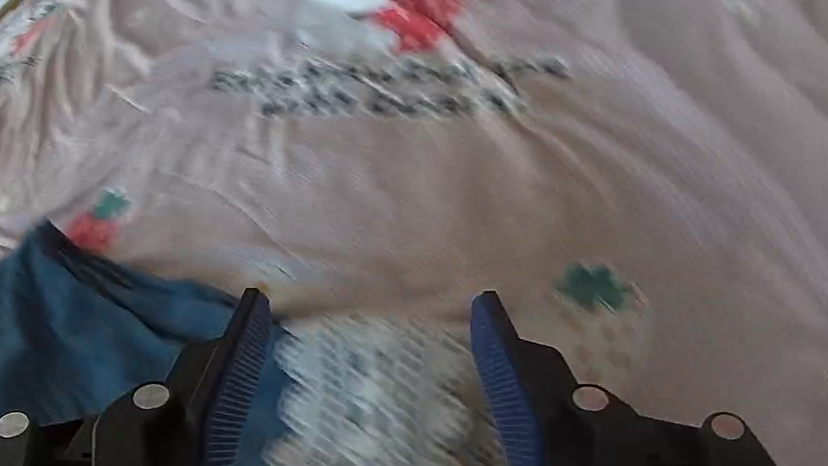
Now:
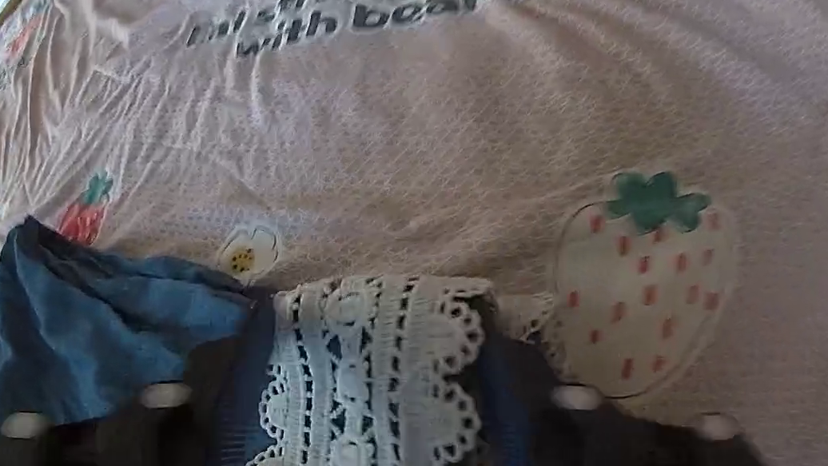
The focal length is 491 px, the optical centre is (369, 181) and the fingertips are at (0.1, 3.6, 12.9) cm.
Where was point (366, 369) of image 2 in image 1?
[390, 385]
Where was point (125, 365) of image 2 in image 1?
[148, 368]
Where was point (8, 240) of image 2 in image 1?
[25, 238]
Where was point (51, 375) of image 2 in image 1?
[59, 370]
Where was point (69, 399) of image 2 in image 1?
[80, 394]
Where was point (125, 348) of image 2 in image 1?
[149, 353]
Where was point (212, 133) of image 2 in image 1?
[232, 179]
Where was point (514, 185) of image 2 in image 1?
[488, 262]
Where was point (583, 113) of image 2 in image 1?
[549, 216]
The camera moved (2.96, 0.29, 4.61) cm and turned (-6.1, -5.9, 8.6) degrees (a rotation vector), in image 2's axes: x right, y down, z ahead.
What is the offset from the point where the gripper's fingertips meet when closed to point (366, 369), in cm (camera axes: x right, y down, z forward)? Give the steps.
Same point in image 1: (390, 385)
Lens distortion: small
Corrected for the turn = (390, 385) rotated by (6.1, 5.9, -8.6) degrees = (465, 319)
Parallax in x = 465 − 366 = 99 px
Pixels from centre = 465 − 369 = 96 px
Depth = (focal length × move right − pixels from centre × move ahead) ÷ parallax = (491 × 2.96 − 96 × 4.61) ÷ 99 = (1453.36 − 442.56) ÷ 99 = 1010.8 ÷ 99 = 10.2 cm
Right of the camera ≈ -0.1 cm
Down from the camera ≈ 4.1 cm
From the fingertips = (right, down, depth) − fingertips = (-0.1, 4.1, 10.2) − (0.1, 3.6, 12.9) = (-0.2, 0.5, -2.7) cm
Between the fingers? maybe
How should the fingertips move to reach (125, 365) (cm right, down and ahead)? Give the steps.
Same point in image 1: (148, 368)
Lens distortion: too large to triangulate
Depth by eye ≈ 17.4 cm
Right of the camera ≈ -10.0 cm
Down from the camera ≈ 7.6 cm
From the fingertips = (right, down, depth) − fingertips = (-10.0, 7.6, 17.4) − (0.1, 3.6, 12.9) = (-10.1, 4.0, 4.5) cm
Between the fingers? no
